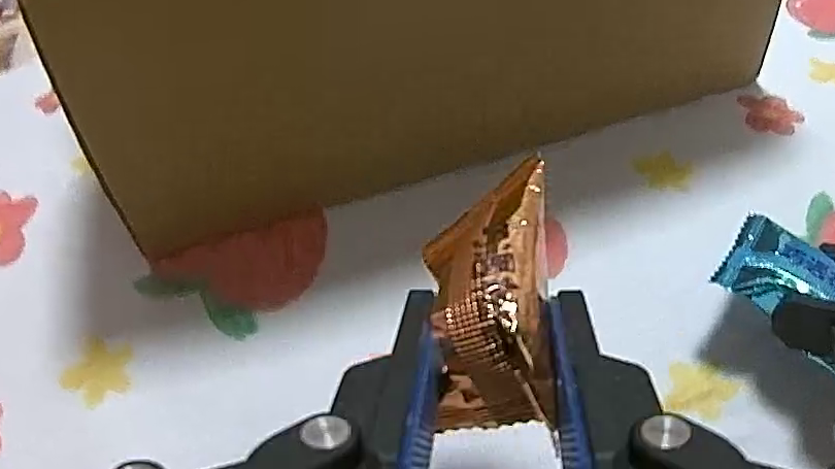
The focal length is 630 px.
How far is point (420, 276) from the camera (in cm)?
22.5
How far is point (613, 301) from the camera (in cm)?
21.7
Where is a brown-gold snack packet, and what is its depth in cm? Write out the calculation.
Location: (490, 270)
Opposite edges: (437, 296), (546, 291)
Size in pixels = sqrt((546 - 437)^2 + (296 - 291)^2) = 109 px
True size: about 2.1 cm
Distance from the camera = focal length * true size / size in pixels = 630 * 2.1 / 109 = 12.1 cm
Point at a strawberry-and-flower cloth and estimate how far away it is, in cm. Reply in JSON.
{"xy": [14, 358], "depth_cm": 18.5}
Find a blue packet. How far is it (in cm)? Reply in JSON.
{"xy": [770, 265], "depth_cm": 18.4}
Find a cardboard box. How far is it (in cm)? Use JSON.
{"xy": [284, 4], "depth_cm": 18.2}
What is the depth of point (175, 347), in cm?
19.7
